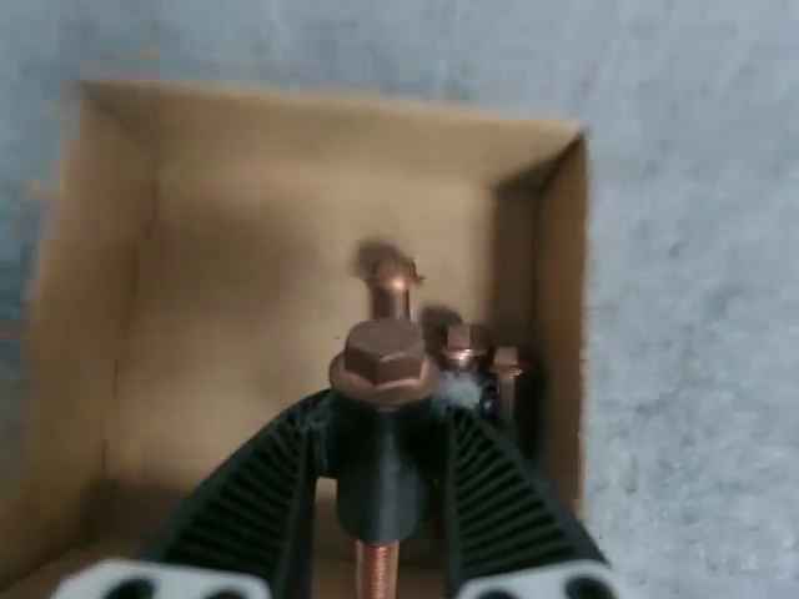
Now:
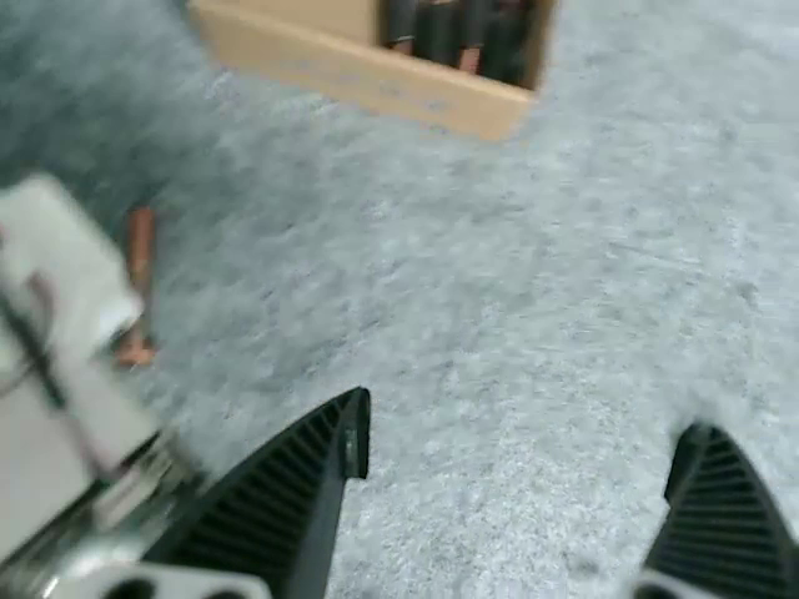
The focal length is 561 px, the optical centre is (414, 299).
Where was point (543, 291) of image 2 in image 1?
out of view
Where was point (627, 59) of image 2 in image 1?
[724, 402]
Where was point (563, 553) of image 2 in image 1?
out of view
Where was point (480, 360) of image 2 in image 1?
out of view
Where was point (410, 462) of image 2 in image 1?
out of view
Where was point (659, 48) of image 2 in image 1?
[772, 372]
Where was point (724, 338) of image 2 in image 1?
out of view
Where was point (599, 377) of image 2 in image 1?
out of view
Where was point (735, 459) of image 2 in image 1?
on the gripper
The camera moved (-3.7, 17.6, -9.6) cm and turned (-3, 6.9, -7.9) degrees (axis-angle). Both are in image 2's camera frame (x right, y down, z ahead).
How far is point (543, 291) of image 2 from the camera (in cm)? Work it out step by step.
Same point in image 1: out of view, so can't triangulate
Depth ≈ 29.8 cm
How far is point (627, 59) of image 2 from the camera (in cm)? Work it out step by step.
Same point in image 1: (724, 402)
Lens distortion: small
Corrected for the turn = (724, 402) rotated by (3, -6.9, 7.9) degrees = (625, 402)
Shift in y = 402 - 59 = 343 px
Pixels from centre = 402 - 299 = 103 px
Depth = (focal length · move down - pixels from centre · move ahead) / shift = (561 · 17.6 - 103 · (-9.6)) / 343 = (9873.6 - (-988.8)) / 343 = 10862.4 / 343 = 31.7 cm
